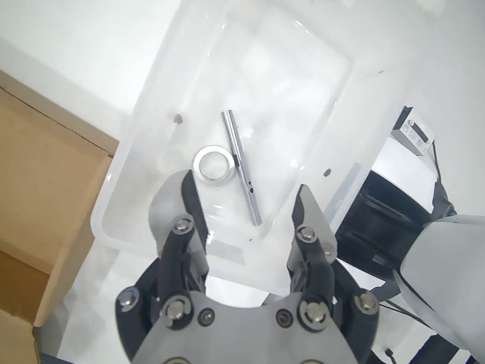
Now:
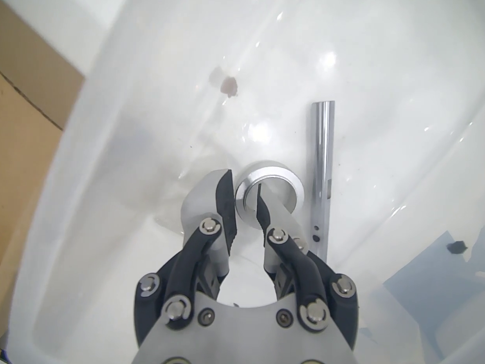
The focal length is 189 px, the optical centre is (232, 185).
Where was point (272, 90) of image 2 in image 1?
[202, 116]
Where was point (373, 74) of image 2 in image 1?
[256, 93]
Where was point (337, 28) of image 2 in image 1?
[228, 75]
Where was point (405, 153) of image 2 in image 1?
[294, 132]
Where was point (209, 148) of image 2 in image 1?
[175, 156]
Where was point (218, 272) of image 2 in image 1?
on the gripper
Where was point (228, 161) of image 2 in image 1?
[187, 161]
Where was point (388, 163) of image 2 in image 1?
[285, 141]
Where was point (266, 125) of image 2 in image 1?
[204, 136]
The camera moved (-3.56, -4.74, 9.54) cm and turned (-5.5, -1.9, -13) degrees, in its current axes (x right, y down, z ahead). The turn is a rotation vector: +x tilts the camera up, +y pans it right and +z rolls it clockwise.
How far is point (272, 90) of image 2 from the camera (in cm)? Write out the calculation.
Same point in image 1: (202, 116)
Lens distortion: small
Without the rotation = (202, 116) rotated by (5.5, 1.9, 13) degrees = (226, 90)
Disparity in x = 226 - 272 = -46 px
Pixels from centre = 226 - 232 = -6 px
Depth = (focal length · move right - pixels from centre · move ahead) / disparity = (189 · (-3.56) - (-6) · 9.54) / (-46) = (-672.84 - (-57.24)) / (-46) = -615.6 / (-46) = 13.4 cm
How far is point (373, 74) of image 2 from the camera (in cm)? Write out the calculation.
Same point in image 1: (256, 93)
Lens distortion: too large to triangulate
Depth ≈ 12.9 cm
